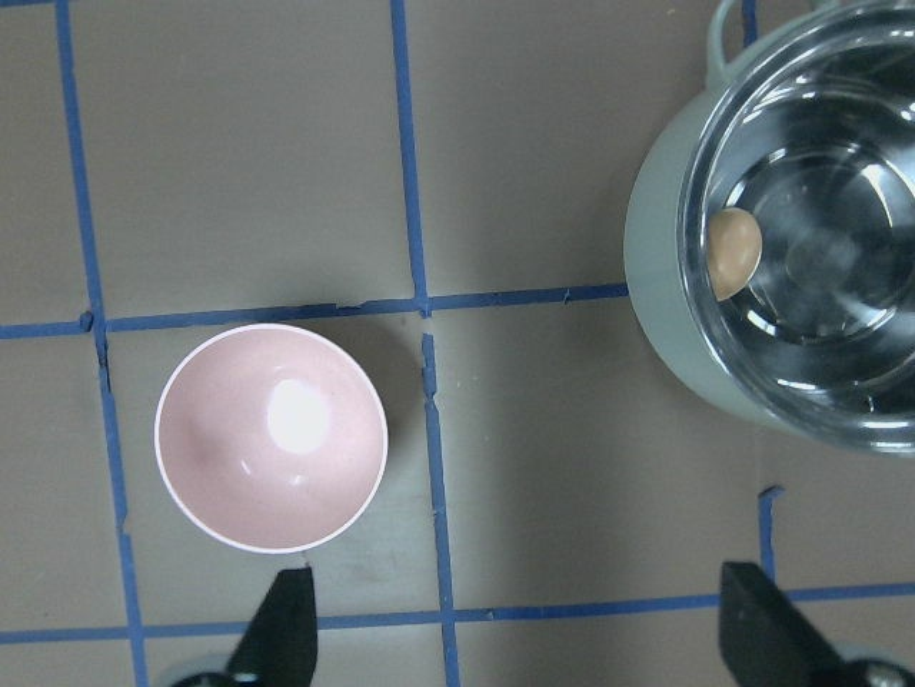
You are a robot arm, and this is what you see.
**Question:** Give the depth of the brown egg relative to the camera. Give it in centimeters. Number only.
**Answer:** 42.4

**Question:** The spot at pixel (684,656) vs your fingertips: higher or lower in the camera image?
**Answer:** lower

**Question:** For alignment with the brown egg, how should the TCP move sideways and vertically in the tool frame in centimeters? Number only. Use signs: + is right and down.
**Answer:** (16.3, -9.9)

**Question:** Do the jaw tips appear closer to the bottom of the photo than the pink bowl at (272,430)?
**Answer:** yes

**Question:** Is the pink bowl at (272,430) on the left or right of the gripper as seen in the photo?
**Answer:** left

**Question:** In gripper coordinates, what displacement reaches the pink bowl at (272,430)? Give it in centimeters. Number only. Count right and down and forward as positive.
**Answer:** (-15.3, 4.0, 33.0)

